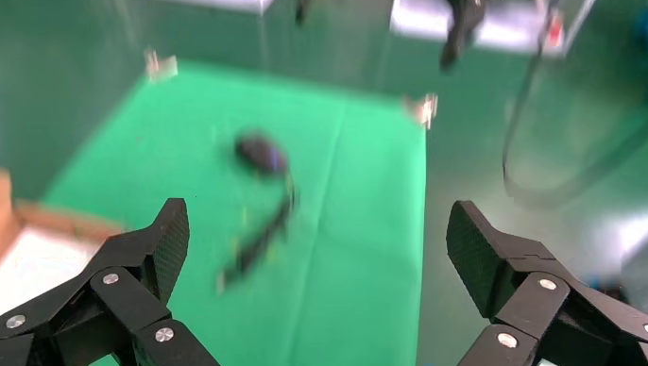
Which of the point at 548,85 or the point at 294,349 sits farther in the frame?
the point at 548,85

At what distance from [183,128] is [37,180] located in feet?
0.654

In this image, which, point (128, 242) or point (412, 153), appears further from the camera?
point (412, 153)

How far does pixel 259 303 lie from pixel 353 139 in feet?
0.807

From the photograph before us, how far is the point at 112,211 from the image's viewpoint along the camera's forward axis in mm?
473

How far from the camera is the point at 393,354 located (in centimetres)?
41.9

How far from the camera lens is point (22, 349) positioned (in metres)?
0.078

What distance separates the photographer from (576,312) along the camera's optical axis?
0.348ft

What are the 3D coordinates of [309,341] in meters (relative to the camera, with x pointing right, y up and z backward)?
(-0.016, -0.163, -0.421)

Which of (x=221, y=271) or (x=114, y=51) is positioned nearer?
(x=221, y=271)

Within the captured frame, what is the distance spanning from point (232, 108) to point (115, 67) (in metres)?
0.221

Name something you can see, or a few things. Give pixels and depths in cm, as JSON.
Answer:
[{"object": "mouse", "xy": [261, 154], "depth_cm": 52.1}]

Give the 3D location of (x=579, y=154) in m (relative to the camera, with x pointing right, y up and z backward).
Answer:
(0.357, 0.040, -0.599)

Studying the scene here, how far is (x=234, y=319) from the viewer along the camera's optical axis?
0.424 m

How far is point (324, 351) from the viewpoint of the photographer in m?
0.420

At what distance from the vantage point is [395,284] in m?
0.457

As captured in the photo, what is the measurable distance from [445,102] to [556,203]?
206 millimetres

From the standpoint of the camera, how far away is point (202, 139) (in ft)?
1.756
